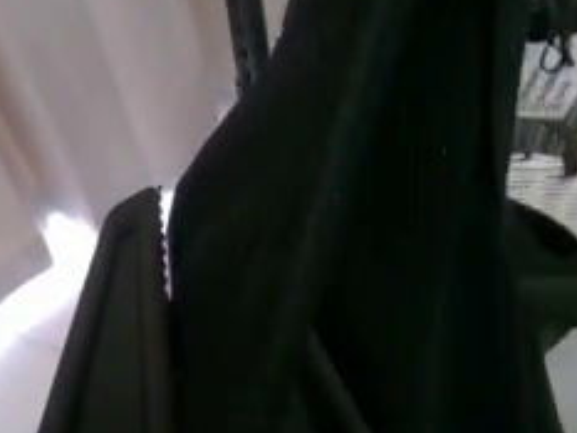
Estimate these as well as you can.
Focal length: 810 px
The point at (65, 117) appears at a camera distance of 1161mm.
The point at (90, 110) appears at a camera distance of 1186mm.
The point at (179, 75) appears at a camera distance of 1259mm.
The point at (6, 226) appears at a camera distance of 1192mm.
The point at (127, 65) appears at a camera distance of 1184mm.
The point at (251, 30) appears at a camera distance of 857mm.
